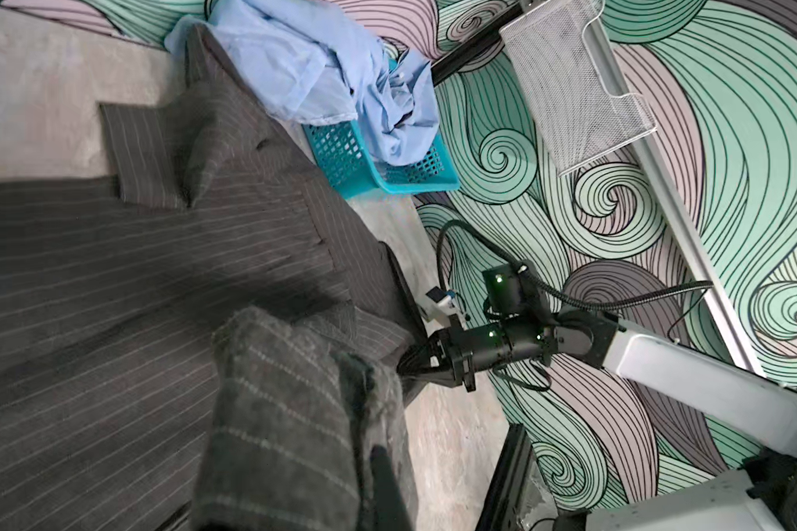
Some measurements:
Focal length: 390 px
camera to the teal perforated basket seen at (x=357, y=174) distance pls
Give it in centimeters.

56.6 centimeters

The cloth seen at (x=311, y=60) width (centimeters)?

14.5 centimeters

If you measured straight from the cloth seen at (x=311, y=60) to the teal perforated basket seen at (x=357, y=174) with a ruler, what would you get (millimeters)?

155 millimeters

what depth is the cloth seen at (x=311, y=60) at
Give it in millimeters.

495 millimeters

